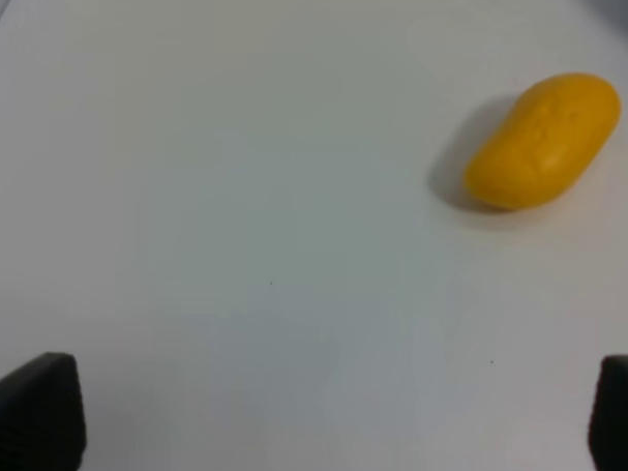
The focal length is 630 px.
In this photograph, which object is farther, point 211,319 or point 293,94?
point 293,94

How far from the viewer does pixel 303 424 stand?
14.00 inches

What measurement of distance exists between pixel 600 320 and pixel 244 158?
0.844ft

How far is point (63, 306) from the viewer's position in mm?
390

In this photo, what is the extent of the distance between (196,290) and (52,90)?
0.201 m

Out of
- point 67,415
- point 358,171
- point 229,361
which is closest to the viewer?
point 67,415

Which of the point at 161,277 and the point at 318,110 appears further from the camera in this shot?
the point at 318,110

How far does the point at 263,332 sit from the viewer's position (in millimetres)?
384

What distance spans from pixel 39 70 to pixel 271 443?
32.9cm

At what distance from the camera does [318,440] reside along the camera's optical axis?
35.1 centimetres

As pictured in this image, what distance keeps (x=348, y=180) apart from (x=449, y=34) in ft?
0.497

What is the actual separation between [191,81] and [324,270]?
18.4cm

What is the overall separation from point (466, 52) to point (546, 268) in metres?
0.180

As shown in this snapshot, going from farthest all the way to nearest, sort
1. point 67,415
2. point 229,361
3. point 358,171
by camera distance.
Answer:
point 358,171, point 229,361, point 67,415

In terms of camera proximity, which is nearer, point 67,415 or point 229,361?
point 67,415

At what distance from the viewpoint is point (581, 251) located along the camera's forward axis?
415 millimetres

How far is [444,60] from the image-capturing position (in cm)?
48.0

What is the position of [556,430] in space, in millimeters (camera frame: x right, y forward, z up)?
(137, 358, -110)

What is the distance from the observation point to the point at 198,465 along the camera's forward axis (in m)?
0.343

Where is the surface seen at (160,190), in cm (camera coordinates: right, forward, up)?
(-10.5, 43.4, 3.1)

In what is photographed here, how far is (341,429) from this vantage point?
1.164ft

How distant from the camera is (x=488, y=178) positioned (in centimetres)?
39.3

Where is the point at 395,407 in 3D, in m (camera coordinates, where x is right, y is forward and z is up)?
(0.047, 0.362, -0.099)
